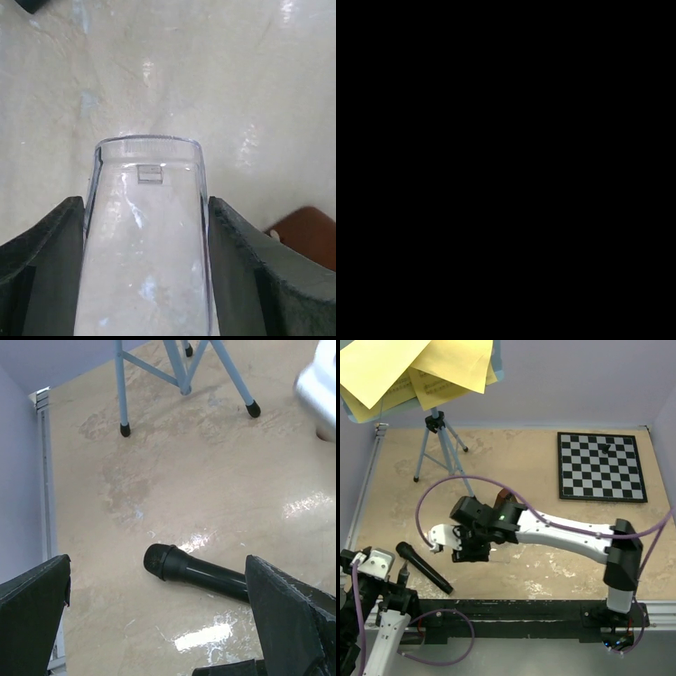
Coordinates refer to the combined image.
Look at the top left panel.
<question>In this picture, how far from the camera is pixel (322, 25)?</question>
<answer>about 283 millimetres</answer>
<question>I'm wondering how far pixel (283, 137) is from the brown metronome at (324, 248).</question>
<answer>about 86 millimetres</answer>
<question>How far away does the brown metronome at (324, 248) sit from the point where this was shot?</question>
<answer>about 282 millimetres</answer>
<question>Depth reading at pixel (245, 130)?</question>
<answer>about 299 millimetres</answer>
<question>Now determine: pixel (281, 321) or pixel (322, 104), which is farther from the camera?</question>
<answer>pixel (322, 104)</answer>
